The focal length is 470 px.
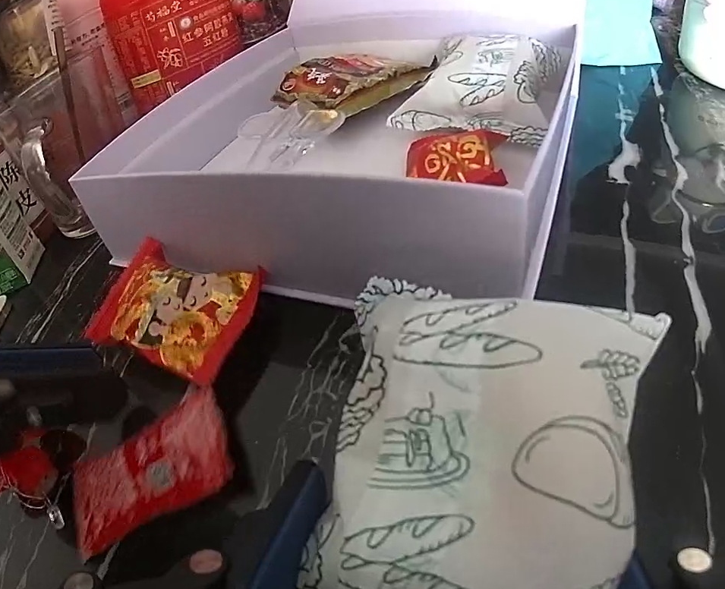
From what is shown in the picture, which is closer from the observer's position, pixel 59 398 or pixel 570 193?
pixel 59 398

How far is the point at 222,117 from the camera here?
0.293 metres

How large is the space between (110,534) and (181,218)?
0.122 metres

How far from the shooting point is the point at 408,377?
102 millimetres

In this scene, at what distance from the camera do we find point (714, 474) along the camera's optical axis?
3.98 inches

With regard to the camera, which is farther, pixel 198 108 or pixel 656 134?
pixel 198 108

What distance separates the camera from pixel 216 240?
183mm

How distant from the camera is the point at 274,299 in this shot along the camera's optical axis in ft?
0.627

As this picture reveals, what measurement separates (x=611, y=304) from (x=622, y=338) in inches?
2.90

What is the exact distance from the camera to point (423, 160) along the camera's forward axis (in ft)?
0.630

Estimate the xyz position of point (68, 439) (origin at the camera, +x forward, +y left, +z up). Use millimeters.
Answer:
(159, 124, -54)

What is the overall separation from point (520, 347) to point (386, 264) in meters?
0.069

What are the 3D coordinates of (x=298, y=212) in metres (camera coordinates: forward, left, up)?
(0.153, 0.021, 0.027)

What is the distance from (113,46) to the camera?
0.290 metres

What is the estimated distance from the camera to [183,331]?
0.165 meters

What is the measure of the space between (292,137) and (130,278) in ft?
0.413

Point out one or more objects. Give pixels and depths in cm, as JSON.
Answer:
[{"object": "small red packet", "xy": [455, 158], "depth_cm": 18.7}, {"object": "brown-and-red snack pack", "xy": [342, 80], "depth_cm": 26.1}, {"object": "bread-print bag", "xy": [490, 80], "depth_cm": 21.9}, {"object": "white box", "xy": [330, 213], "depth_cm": 14.7}]

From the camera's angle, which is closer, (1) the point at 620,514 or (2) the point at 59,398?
(1) the point at 620,514
